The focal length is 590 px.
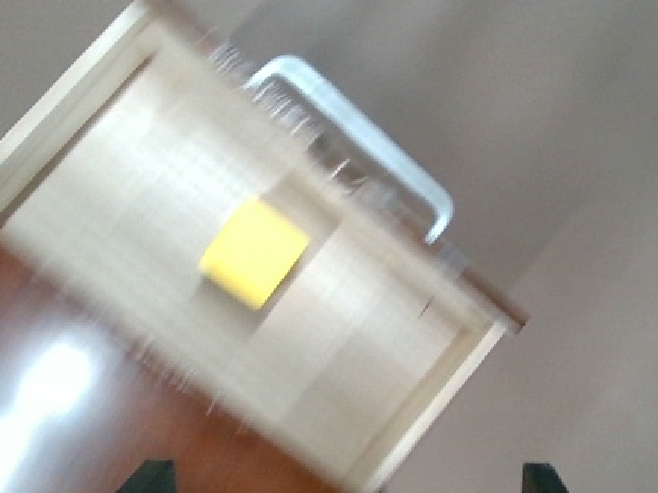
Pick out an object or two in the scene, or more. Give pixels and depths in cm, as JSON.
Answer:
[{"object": "block", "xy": [255, 251], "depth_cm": 42.3}]

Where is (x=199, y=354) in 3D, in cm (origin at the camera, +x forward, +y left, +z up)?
(44.1, 9.5, -8.0)

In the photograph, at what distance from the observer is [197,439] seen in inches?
13.34

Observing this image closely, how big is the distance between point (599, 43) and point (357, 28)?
0.788ft

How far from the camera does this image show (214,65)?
38.3cm

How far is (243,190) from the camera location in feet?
1.451

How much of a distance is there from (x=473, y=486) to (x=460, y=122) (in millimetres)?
358

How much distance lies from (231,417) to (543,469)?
9.28 inches

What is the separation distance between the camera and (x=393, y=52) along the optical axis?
55.4 centimetres

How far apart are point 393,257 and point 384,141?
6.78 inches

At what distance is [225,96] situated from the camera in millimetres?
410

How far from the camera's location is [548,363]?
566 millimetres

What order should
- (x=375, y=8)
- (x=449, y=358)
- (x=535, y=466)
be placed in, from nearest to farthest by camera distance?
(x=535, y=466)
(x=449, y=358)
(x=375, y=8)

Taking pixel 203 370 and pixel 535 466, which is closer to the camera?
pixel 535 466

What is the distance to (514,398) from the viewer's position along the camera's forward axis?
565 millimetres

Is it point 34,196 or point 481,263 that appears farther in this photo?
point 481,263

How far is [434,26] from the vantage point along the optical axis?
0.555 metres

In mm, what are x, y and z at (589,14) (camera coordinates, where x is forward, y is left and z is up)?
(562, -255, 228)
